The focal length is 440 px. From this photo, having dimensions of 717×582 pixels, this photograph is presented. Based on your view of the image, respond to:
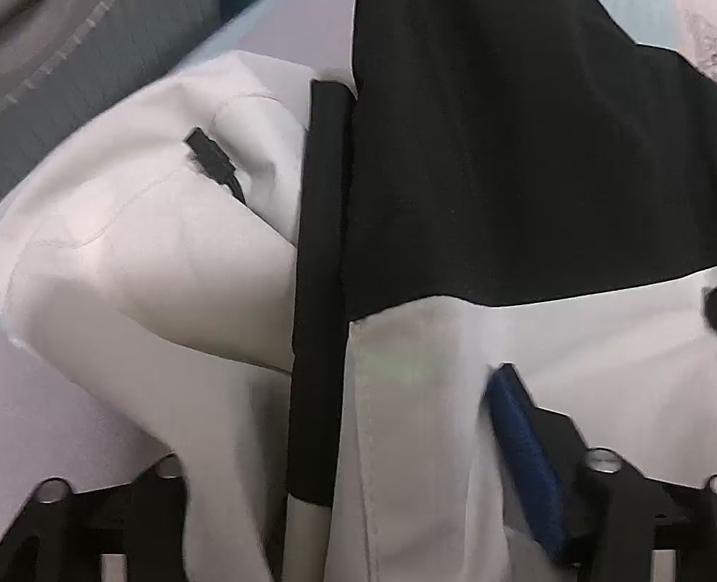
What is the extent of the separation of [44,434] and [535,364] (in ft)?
0.699

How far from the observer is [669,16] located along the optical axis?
400mm

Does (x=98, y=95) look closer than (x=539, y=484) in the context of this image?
No

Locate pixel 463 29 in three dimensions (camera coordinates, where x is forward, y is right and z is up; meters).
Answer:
(0.129, 0.035, 0.088)

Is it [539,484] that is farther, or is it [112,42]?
[112,42]

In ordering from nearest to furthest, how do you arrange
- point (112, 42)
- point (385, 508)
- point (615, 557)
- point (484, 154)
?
point (615, 557), point (385, 508), point (484, 154), point (112, 42)

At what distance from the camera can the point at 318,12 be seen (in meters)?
0.331

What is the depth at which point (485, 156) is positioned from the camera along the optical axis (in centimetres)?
12.8

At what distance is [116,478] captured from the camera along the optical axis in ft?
0.545

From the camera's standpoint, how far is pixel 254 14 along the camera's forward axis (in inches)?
13.20

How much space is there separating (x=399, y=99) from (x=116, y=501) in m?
0.121

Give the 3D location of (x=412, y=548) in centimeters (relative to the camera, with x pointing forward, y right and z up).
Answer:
(7.3, 0.9, -4.8)

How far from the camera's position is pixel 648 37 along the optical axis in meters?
0.380

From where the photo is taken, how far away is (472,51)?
5.06 inches

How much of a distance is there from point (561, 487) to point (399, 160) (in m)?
0.085

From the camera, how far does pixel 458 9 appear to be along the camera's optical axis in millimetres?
129

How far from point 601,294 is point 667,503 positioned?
0.091m
